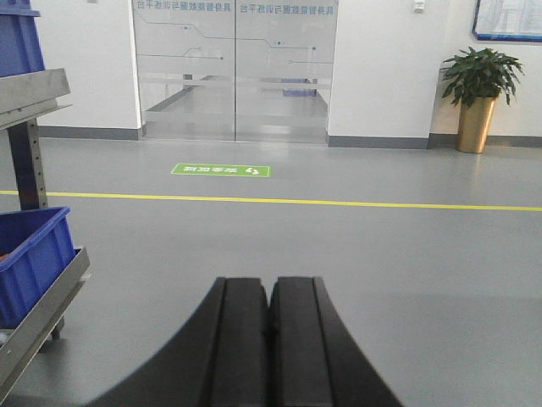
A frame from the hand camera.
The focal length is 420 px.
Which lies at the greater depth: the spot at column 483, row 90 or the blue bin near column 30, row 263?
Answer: the spot at column 483, row 90
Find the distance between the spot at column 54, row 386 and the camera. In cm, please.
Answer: Somewhere near 125.0cm.
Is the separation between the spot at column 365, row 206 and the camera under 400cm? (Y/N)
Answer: Y
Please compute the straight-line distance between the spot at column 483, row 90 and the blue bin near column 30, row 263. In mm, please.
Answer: approx 3786mm
